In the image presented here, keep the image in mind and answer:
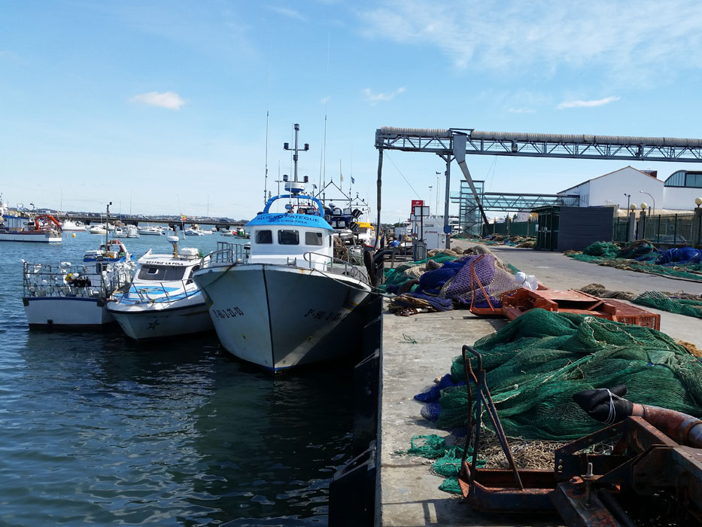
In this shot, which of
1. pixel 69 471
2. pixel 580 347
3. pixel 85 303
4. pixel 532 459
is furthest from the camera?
pixel 85 303

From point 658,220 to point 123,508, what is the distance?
30846mm

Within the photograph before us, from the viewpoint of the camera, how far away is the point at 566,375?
4800 millimetres

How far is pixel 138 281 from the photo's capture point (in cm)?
1687

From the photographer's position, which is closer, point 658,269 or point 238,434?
point 238,434

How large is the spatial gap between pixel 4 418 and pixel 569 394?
947cm

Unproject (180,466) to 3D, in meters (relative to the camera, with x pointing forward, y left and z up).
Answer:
(7.93, 2.40, -2.87)

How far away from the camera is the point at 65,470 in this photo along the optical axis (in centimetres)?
777

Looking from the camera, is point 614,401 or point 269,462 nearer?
point 614,401

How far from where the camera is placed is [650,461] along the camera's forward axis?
2593 mm

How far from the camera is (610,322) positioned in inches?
248

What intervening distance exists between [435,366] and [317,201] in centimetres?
1161

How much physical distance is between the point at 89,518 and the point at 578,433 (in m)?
5.62

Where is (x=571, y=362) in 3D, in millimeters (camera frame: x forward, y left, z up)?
(5189, -2061, -925)

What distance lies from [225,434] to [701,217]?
25711 millimetres

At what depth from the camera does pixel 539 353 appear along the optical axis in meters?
5.39

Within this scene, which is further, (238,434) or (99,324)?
(99,324)

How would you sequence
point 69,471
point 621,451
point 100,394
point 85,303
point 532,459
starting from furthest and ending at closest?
point 85,303 > point 100,394 > point 69,471 > point 532,459 > point 621,451

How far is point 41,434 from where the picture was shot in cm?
903

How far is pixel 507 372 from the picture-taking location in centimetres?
541

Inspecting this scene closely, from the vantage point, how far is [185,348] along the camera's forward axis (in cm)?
1529

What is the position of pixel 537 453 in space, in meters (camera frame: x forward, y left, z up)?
(3.94, -1.32, -1.35)

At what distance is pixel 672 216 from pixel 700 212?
5.10m
